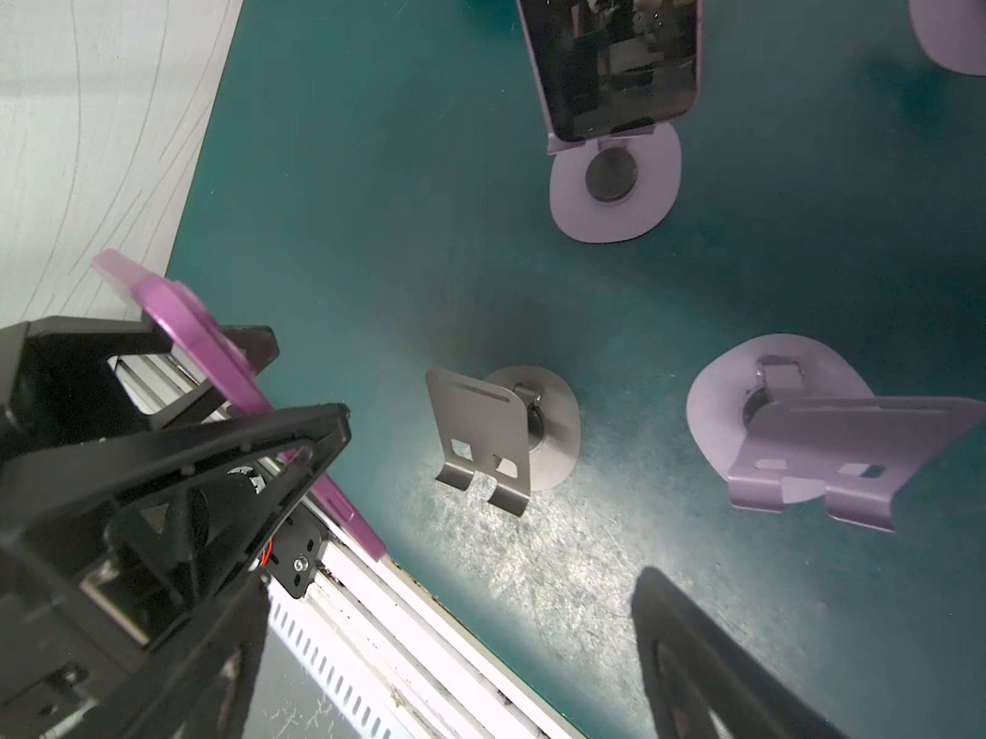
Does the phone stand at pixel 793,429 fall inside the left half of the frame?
no
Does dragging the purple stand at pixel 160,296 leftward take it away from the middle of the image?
yes
